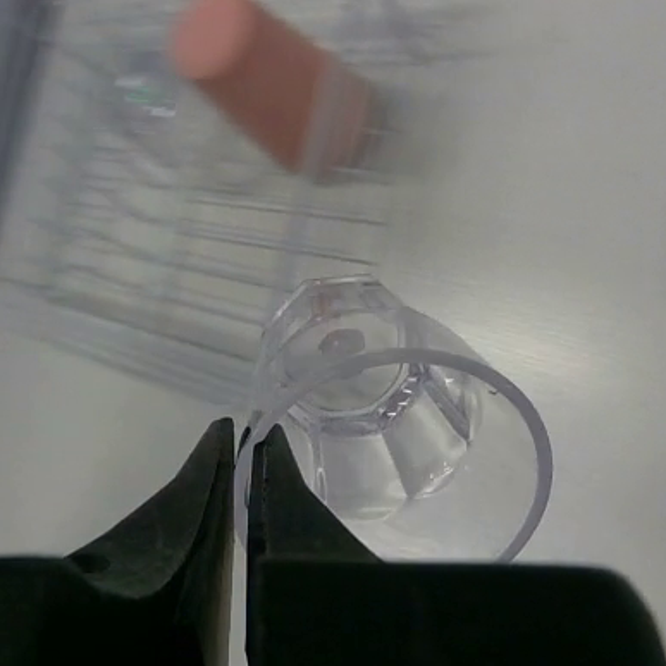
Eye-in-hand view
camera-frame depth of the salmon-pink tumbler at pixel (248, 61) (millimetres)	399
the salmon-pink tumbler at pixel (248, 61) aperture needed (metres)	0.071
